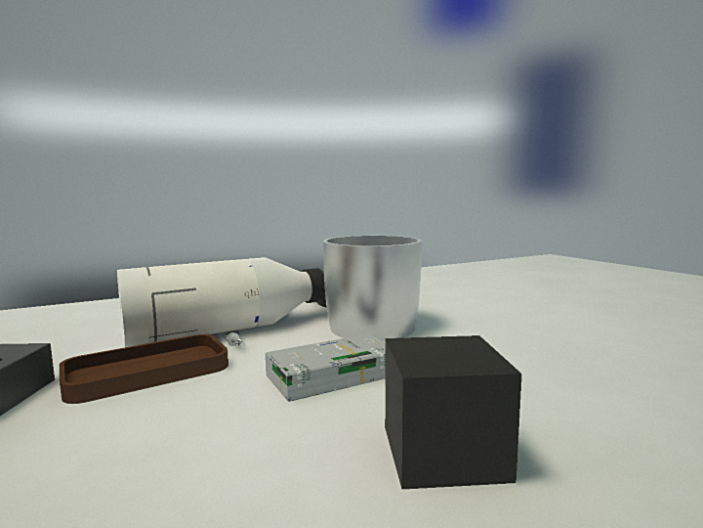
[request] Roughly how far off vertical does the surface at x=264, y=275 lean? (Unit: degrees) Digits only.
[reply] 40
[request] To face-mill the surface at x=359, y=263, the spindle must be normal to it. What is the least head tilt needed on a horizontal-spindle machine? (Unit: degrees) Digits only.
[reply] 0
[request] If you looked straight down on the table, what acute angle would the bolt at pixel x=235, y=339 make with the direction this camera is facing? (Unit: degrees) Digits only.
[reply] 41
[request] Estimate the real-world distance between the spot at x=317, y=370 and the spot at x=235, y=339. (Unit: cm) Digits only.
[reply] 10.0
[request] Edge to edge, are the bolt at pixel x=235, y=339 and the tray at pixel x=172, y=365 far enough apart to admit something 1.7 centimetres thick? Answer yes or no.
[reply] No
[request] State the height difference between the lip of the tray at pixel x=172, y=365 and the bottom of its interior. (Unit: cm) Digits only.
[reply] 0.8
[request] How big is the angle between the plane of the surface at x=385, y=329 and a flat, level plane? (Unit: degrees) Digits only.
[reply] 82
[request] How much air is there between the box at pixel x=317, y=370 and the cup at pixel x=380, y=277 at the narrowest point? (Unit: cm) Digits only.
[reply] 2.6
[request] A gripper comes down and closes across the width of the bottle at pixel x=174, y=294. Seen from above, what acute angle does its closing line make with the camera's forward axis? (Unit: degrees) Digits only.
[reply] 29
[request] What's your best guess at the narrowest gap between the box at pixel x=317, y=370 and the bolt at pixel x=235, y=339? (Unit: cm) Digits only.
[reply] 5.0
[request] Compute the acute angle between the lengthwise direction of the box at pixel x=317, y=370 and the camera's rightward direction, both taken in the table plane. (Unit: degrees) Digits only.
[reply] 28
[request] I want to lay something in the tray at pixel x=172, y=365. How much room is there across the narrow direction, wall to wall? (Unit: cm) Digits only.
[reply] 4.5
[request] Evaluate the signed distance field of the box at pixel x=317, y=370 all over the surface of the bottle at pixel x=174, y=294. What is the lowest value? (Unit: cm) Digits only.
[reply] 7.8
